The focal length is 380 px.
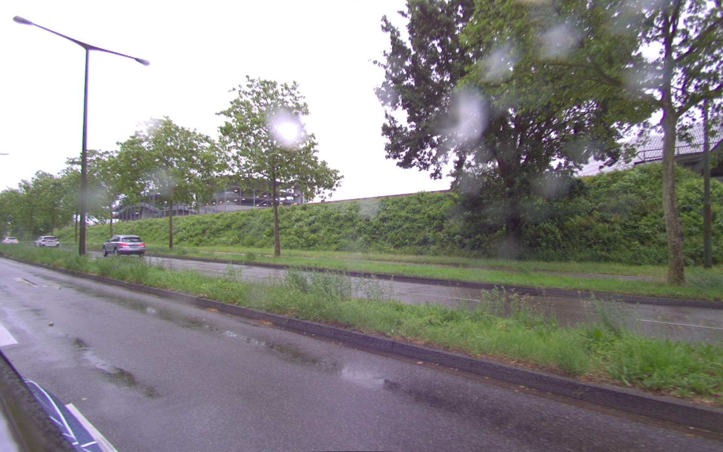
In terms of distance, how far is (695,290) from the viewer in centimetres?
936

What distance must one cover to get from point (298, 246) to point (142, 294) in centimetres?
2841

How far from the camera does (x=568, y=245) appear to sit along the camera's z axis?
885 inches

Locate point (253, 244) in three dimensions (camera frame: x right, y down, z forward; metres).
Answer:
(-11.96, 2.28, 44.17)

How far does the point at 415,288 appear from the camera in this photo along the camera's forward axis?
13.8m

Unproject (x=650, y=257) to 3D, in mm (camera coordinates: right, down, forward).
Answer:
(14653, 1597, 18669)

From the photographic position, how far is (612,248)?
20.7 metres

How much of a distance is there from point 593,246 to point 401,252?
12.5 metres

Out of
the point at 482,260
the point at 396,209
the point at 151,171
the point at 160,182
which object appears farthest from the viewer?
the point at 396,209

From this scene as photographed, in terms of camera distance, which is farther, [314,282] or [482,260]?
[482,260]

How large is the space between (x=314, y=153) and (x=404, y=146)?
6337 mm

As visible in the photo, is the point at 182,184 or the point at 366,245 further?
the point at 366,245

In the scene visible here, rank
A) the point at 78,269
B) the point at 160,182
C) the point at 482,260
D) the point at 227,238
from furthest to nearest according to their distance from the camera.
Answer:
the point at 227,238 > the point at 160,182 > the point at 482,260 > the point at 78,269

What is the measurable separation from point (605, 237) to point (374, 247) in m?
16.4

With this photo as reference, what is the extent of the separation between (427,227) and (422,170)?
7.19 m

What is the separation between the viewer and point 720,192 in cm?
2069

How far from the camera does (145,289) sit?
959 cm

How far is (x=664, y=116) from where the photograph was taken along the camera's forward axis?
34.9 feet

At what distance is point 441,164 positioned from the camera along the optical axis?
2467 centimetres

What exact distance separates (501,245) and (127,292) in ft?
72.3

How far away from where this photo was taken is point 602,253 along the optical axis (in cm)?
2026

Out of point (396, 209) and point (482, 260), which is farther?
point (396, 209)

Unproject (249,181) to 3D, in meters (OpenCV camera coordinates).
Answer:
(-7.30, -2.87, 25.89)
